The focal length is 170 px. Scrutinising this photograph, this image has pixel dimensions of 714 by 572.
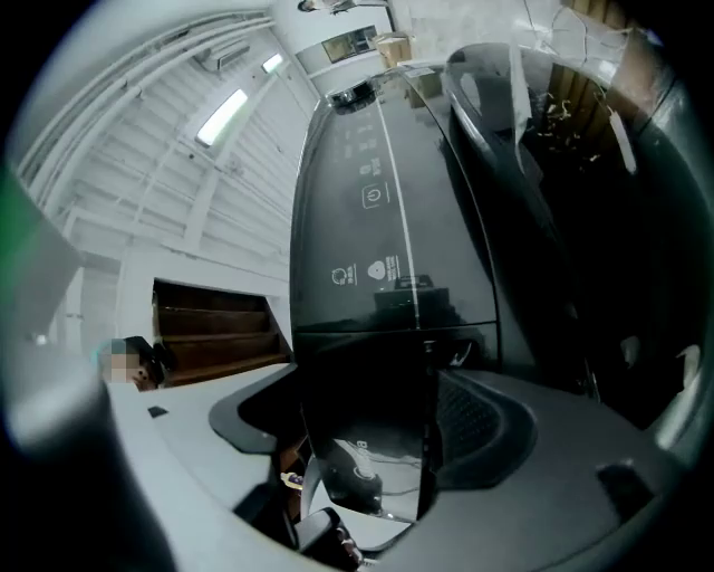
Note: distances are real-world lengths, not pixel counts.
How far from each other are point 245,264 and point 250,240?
16.67 inches

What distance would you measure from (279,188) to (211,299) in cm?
217.1

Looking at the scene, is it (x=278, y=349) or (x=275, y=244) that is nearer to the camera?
(x=278, y=349)

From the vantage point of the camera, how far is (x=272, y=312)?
1.911 m

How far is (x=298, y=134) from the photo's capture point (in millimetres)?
2956

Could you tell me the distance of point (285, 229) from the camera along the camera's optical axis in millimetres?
2632

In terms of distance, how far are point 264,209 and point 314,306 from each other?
279.3 cm

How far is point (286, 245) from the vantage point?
8.681ft

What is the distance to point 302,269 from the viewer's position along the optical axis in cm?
10.4

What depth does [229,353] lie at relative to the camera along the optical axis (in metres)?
1.172

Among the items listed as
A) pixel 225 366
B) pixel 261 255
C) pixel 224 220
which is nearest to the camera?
pixel 225 366

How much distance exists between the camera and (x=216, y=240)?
1.499m

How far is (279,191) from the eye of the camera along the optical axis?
252.4 centimetres

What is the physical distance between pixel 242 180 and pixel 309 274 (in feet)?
8.750

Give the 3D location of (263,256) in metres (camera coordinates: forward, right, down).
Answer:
(2.172, -1.377, -0.398)

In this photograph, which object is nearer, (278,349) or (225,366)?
(225,366)

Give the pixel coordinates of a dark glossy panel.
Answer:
[368, 470]

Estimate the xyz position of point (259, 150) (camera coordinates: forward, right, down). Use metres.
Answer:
(2.035, -1.634, -2.149)
